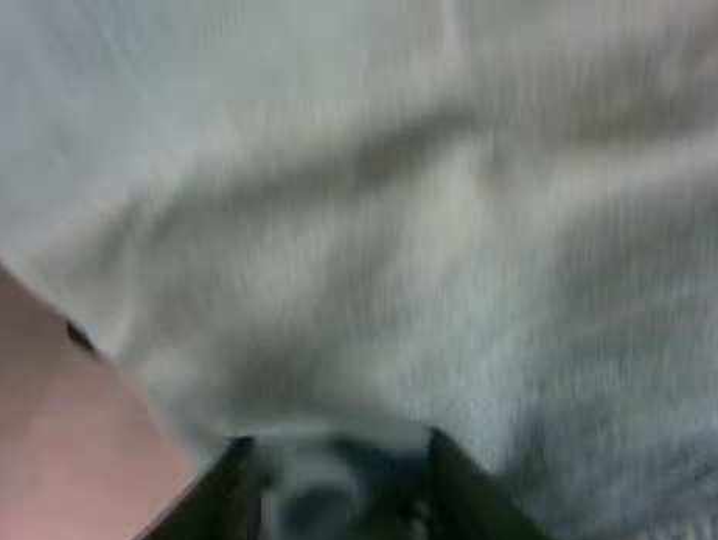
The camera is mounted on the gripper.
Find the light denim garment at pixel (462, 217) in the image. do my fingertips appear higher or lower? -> In the image, the fingertips appear lower than the light denim garment at pixel (462, 217).
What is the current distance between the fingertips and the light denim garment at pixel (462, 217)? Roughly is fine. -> It's 5 inches.
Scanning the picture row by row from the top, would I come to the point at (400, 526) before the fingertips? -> No.
